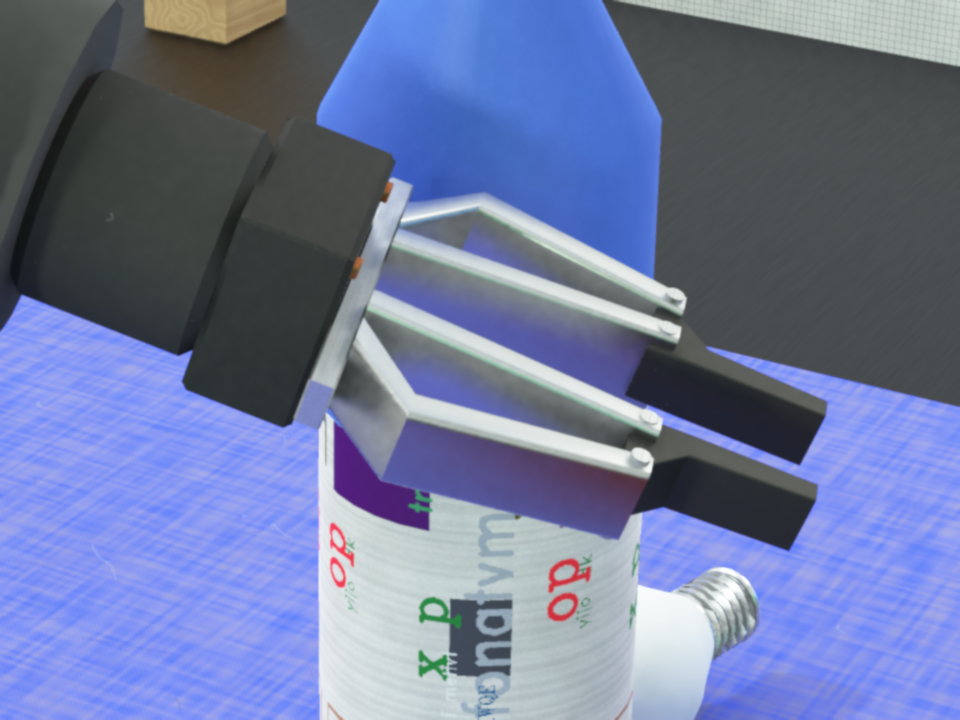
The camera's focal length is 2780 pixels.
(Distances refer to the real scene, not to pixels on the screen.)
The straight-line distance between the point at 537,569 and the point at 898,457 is 363 mm.
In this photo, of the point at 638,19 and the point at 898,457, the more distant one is the point at 638,19.
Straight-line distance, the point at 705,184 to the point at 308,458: 2074 mm.
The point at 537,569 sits 720 mm from the camera.
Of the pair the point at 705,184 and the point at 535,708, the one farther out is the point at 705,184.
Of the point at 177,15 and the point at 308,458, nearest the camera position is the point at 308,458.
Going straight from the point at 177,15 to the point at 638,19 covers 594 mm.
